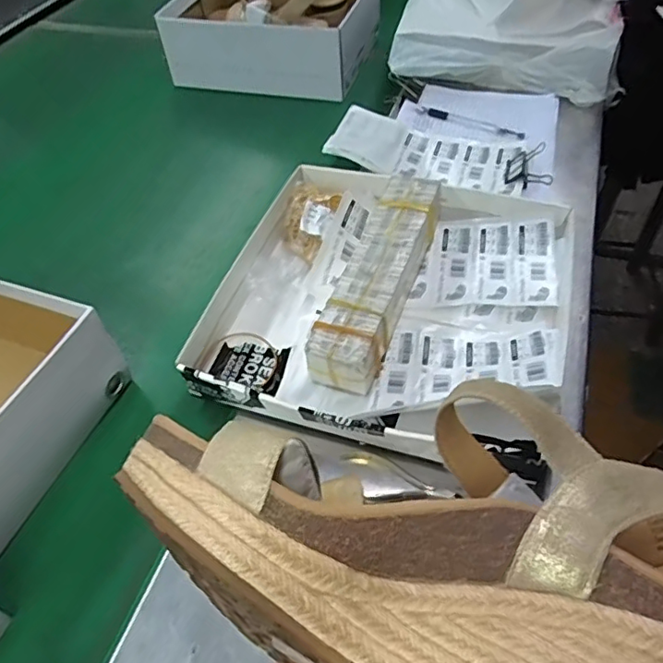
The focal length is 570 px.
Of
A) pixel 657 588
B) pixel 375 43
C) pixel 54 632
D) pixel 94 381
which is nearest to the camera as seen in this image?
pixel 657 588

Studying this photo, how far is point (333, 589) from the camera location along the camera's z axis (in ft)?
0.681

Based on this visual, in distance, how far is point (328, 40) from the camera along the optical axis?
0.821 metres

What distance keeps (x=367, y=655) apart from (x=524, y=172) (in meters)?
0.624

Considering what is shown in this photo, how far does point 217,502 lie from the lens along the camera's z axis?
21.5 centimetres

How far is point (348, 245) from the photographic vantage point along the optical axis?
24.59 inches

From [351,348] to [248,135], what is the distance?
0.544m

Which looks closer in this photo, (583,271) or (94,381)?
(94,381)

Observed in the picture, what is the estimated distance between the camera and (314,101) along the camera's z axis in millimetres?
901

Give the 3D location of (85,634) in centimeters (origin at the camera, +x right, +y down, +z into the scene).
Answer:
(-18.9, 23.3, 43.6)

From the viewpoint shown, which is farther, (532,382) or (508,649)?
(532,382)

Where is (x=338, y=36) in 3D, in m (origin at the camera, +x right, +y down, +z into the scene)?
(0.010, -0.424, 0.816)

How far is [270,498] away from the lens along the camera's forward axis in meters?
0.214

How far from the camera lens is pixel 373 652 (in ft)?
0.663

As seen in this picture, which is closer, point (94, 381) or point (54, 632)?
point (54, 632)

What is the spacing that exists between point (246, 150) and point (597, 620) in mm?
799

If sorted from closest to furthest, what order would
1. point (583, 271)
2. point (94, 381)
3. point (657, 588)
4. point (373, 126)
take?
point (657, 588) < point (94, 381) < point (583, 271) < point (373, 126)

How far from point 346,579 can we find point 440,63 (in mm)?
811

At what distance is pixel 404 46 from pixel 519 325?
52.5 centimetres

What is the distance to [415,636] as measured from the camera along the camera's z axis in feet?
0.672

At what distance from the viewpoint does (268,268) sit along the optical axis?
59.0cm

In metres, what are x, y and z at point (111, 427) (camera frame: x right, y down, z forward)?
(-0.207, 0.091, 0.534)

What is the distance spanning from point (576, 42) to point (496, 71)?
0.113 metres
